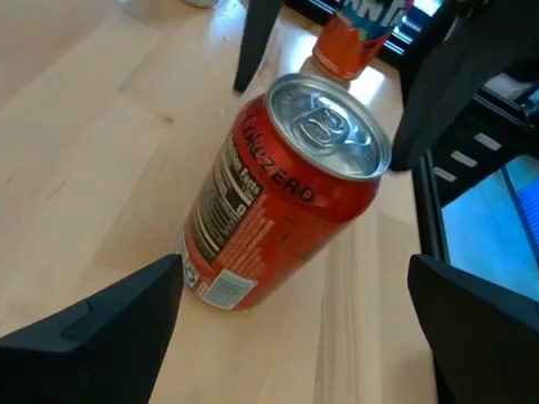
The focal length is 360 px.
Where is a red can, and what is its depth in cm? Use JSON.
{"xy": [291, 185], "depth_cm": 12.5}
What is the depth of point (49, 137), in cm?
22.6
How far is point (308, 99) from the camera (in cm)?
14.0
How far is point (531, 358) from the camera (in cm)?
6.1
